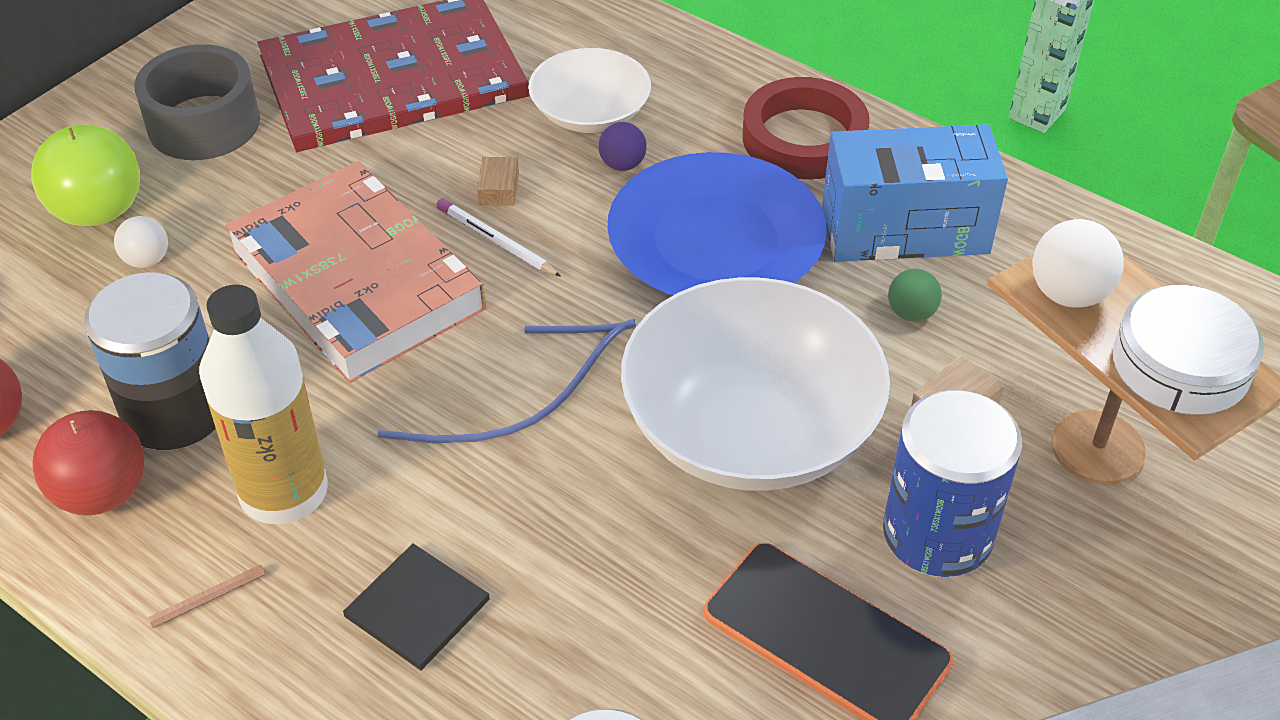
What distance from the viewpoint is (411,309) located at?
3.781 feet

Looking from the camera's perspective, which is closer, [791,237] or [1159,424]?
[1159,424]

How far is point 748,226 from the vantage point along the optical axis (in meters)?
1.248

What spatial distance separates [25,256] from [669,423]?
1.752 ft

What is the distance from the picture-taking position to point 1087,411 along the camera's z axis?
3.659 ft

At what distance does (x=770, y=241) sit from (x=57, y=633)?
0.594 metres

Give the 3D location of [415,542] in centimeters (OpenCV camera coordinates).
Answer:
(-15.0, 12.2, 104.8)

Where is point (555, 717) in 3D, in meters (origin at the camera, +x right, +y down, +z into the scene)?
(-0.052, 0.219, 0.961)

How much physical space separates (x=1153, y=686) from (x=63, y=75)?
1031 mm

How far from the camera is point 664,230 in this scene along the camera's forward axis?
1.245 m

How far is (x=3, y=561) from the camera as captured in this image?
1.037 m

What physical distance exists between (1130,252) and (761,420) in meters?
0.348

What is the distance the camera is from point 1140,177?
8.650ft

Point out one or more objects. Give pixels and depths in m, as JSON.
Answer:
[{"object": "can", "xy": [153, 357], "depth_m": 1.026}, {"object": "pencil", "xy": [495, 237], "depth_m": 1.233}]

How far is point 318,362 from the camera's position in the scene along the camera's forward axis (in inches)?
45.50

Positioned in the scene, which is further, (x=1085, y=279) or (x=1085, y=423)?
(x=1085, y=423)

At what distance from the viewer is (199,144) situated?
1295 millimetres

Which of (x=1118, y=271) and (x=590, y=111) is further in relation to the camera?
(x=590, y=111)
